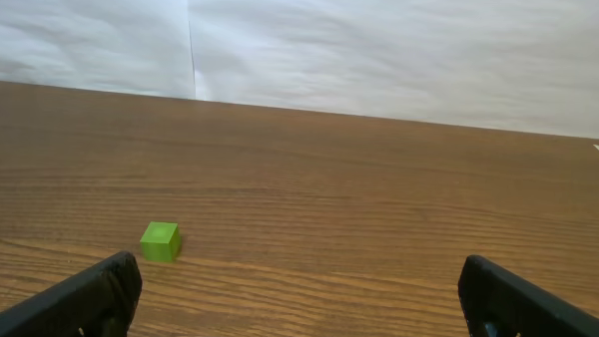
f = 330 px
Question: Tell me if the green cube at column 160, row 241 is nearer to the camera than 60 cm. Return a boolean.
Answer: True

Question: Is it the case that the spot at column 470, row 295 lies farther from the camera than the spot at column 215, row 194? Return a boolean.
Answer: False

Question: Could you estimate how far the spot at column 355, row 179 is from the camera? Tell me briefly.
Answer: 45.1 cm from the camera.

